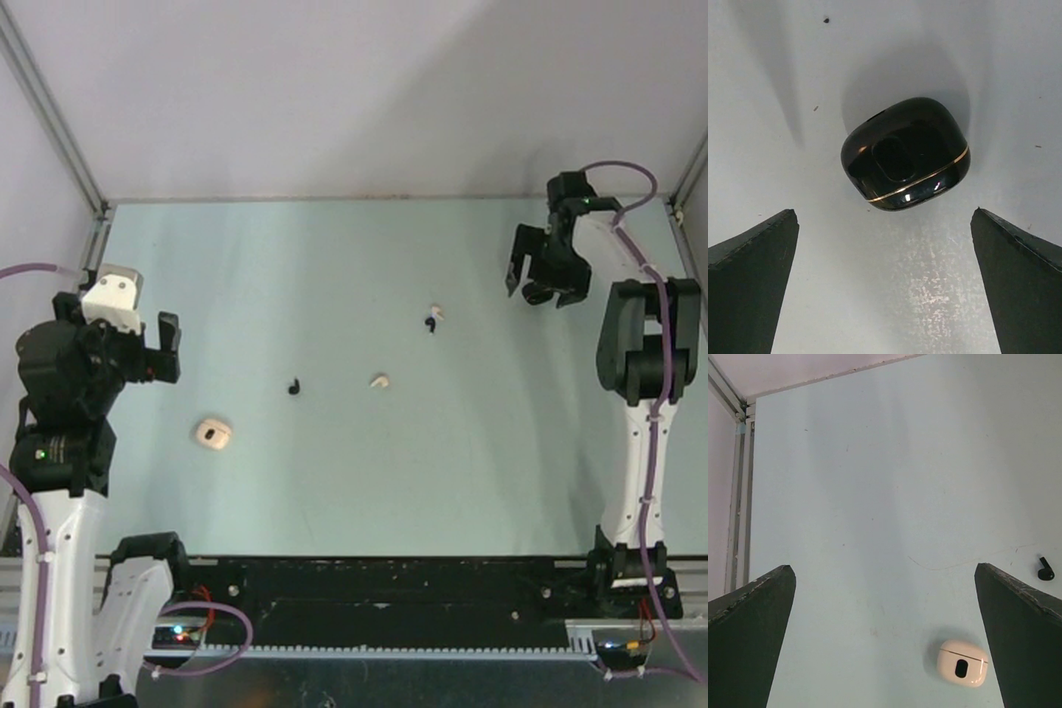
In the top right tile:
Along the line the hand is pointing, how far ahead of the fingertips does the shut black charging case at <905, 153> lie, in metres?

About 0.011 metres.

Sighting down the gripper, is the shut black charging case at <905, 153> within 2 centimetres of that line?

No.

